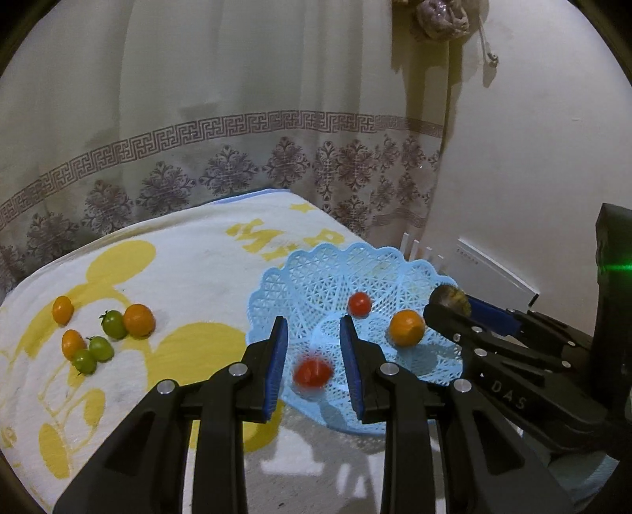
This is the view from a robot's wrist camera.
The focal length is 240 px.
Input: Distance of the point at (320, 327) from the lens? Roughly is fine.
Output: That's 10 in.
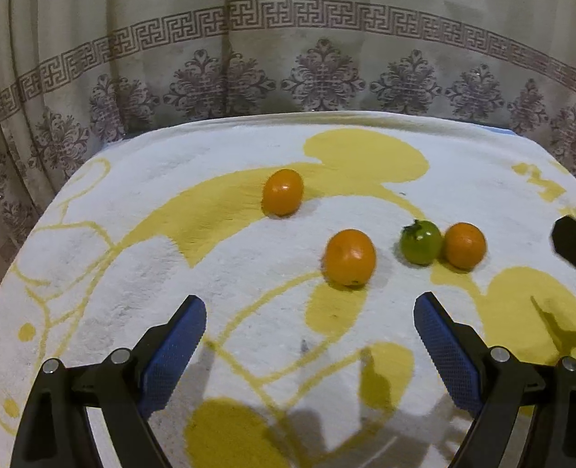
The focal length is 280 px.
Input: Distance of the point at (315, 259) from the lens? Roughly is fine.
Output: That's 9 in.
